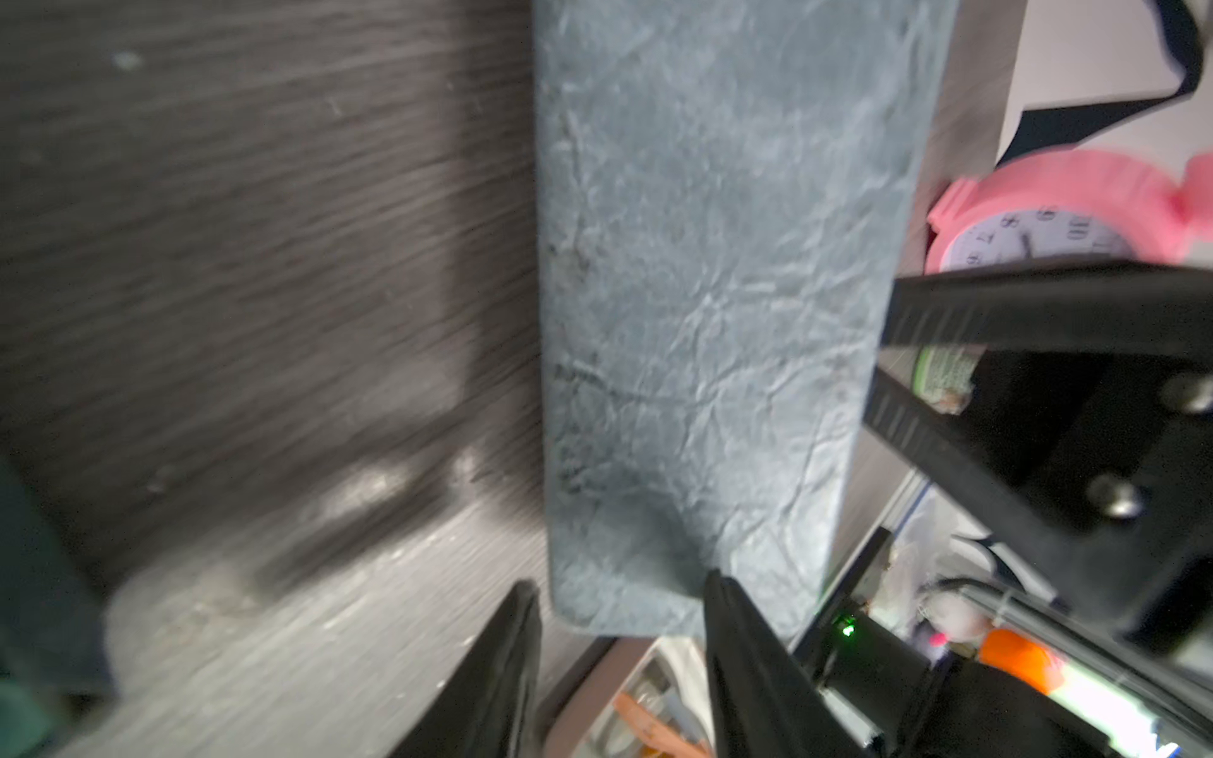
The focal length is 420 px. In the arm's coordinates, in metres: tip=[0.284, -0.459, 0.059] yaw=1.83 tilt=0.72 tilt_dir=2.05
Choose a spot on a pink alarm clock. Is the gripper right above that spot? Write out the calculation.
Pink alarm clock: at (1049, 210)
Where the gripper would land: (616, 605)
Error right in the image ≈ 0.283 m
Error up in the image ≈ 0.078 m
Image right, in the arm's axes = (cos(yaw), sin(yaw)) = (cos(1.83), sin(1.83)) = (-0.256, 0.967)
Image up, in the arm's axes = (-sin(yaw), cos(yaw)) = (-0.967, -0.256)
Move = error right × image right + error up × image up = 0.283 × (-0.256, 0.967) + 0.078 × (-0.967, -0.256) = (-0.148, 0.254) m
Target = tip + move = (0.284, -0.459) + (-0.148, 0.254) = (0.136, -0.205) m
Distance to move = √((-0.148)² + 0.254²) = 0.294 m
Lined up (within 0.02 m)? 0.294 ≥ 0.02, so no
